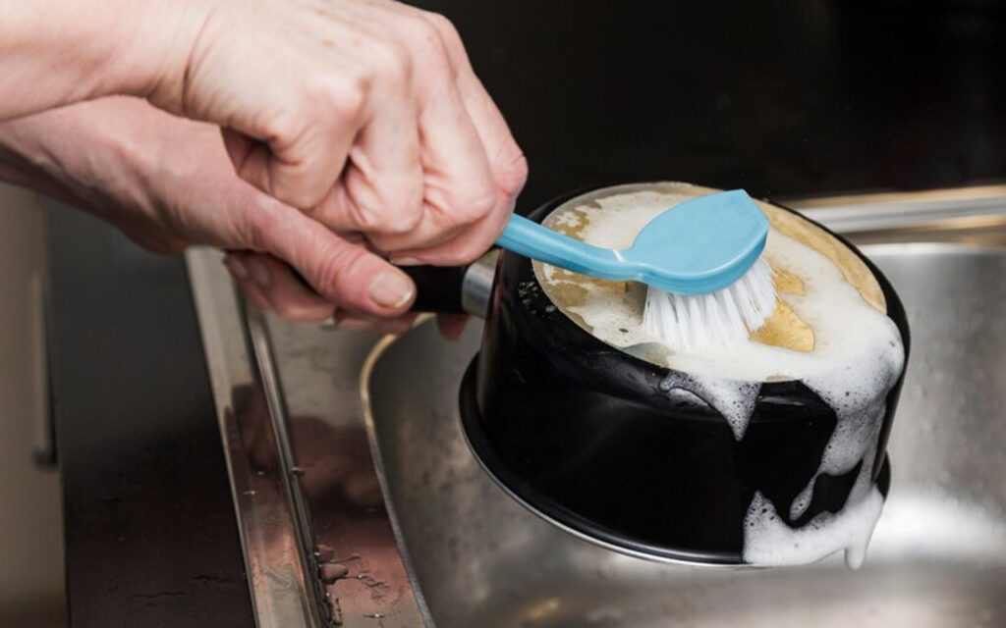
Measure the width of the black pot located at 638,434 from the image. Answer: 6.4 in
How far is the white bristle located at 712,311 away from the black pot located at 638,434? Answer: 2.4 in
